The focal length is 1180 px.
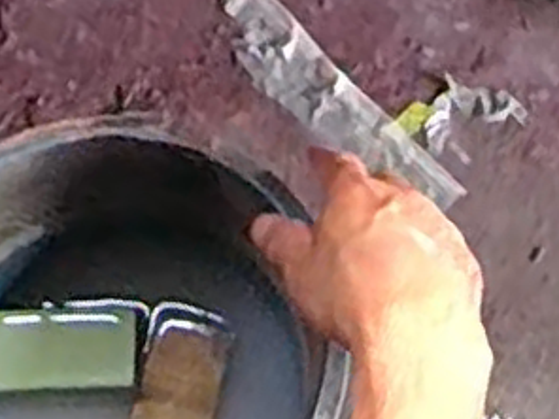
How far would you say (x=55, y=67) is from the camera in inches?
37.49

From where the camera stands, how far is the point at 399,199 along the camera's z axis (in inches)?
21.80

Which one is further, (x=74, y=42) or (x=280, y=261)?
(x=74, y=42)

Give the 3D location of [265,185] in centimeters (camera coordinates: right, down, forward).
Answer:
(-0.7, -1.3, 62.9)

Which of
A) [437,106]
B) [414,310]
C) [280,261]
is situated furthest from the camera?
[437,106]

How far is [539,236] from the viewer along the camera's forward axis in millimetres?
878

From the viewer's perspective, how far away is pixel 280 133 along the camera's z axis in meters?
0.918

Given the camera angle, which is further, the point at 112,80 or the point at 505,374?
the point at 112,80

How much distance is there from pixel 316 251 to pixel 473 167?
390 mm

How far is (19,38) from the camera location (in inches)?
37.75

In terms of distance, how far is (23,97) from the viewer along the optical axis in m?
0.945

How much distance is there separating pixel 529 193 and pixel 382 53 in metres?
0.166

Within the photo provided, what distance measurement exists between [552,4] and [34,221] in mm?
481

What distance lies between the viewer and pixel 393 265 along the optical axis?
0.507 metres

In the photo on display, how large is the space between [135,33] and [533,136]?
33.1 centimetres

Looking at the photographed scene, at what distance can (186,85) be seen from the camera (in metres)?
0.945

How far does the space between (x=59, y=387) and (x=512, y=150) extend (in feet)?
1.319

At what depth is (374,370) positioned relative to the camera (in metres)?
0.476

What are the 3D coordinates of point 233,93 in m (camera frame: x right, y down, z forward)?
(-0.036, -0.092, 0.939)

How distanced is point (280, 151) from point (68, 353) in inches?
10.42

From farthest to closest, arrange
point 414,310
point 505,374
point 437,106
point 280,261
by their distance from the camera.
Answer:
point 437,106
point 505,374
point 280,261
point 414,310

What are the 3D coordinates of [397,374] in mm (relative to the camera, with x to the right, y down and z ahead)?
(47, 66, 470)

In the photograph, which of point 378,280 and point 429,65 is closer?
point 378,280
